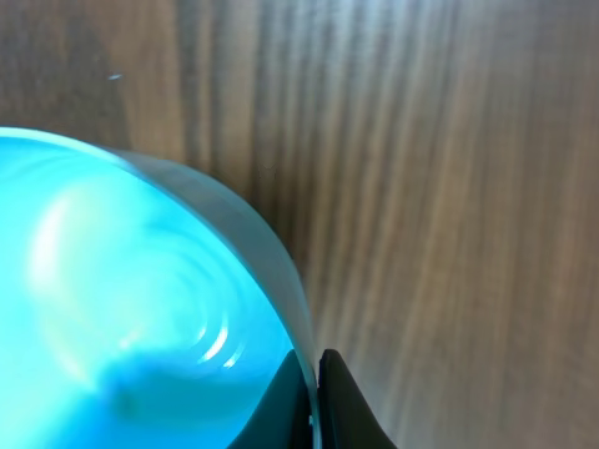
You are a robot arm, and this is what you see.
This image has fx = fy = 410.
Q1. Not the pixel distance, the real one: how far is pixel <406, 384> from pixel <482, 186>, in mm? Digits only.
A1. 81

Q2. Depth estimate for pixel <320, 159>, please. Measure in mm. Digits only.
A2. 132

Q3. Which is the more distant of pixel <482, 186> and pixel <406, 384>?
A3. pixel <406, 384>

Q4. farther from camera: pixel <225, 26> or pixel <92, 404>?
A4. pixel <92, 404>

Q5. Less than 70 mm between the lens and pixel <222, 54>? Answer yes or no.
A5. no

Q6. What's the camera's distance to pixel <205, 94>, in mm? Digits only.
A6. 126

Q7. If I drew a straight line from pixel <222, 54> to pixel <320, 159>, how long would it be, in mm? Digits only.
A7. 43

